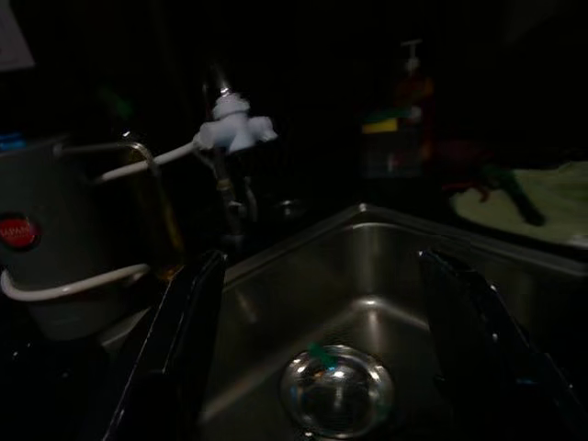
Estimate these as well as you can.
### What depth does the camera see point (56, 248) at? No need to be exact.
423 mm

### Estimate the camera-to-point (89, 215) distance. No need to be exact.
452 mm

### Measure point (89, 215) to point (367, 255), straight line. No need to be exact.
455 mm

